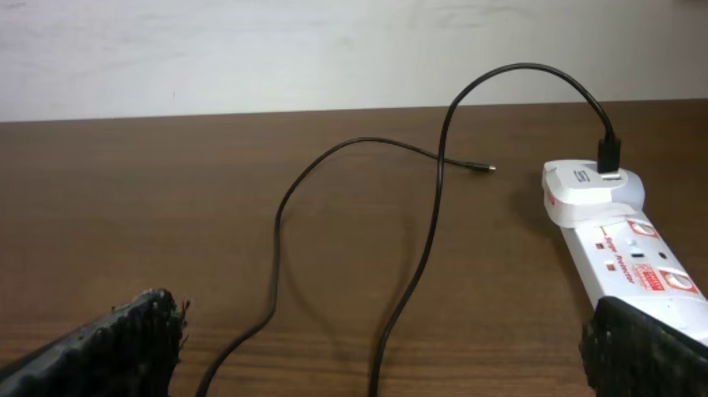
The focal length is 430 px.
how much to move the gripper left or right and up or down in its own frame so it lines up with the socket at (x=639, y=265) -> 17.4 cm to the right, 12.2 cm down
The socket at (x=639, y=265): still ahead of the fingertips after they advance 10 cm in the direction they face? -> yes
